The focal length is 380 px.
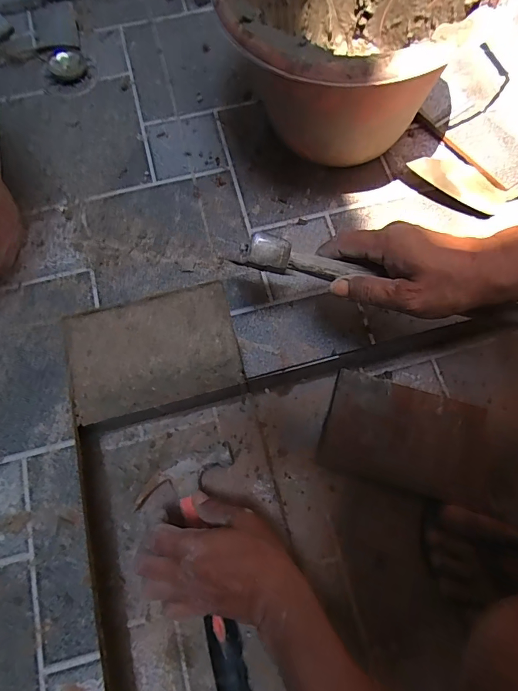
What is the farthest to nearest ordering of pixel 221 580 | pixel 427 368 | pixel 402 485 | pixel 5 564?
pixel 427 368, pixel 402 485, pixel 5 564, pixel 221 580

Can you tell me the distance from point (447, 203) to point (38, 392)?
540mm

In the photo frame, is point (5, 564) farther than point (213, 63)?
No

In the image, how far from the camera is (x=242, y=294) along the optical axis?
0.457 metres

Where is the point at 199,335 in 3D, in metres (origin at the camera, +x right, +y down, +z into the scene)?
(-0.072, -0.012, 0.456)

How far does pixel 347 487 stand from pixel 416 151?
454mm

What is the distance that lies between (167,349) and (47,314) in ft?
0.493

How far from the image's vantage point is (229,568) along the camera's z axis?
1.097ft

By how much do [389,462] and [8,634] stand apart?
434 millimetres

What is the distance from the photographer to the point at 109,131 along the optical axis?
1.733 feet

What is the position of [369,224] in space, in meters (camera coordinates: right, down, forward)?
(0.141, -0.155, 0.484)

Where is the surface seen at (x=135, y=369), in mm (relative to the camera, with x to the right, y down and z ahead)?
(-145, 29, 445)

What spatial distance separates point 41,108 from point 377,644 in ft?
2.674

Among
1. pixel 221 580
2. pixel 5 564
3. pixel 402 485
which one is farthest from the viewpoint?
pixel 402 485

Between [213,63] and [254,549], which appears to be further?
[213,63]

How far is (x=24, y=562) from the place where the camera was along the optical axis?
0.378 metres

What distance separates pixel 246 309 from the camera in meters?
0.452

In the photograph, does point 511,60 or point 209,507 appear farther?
point 511,60

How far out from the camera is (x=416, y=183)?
49.1 cm

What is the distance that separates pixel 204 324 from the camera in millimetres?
459

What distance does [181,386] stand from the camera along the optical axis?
438 mm

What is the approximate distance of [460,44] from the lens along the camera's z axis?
31.1 centimetres

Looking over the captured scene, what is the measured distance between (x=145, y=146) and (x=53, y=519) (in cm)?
47.4
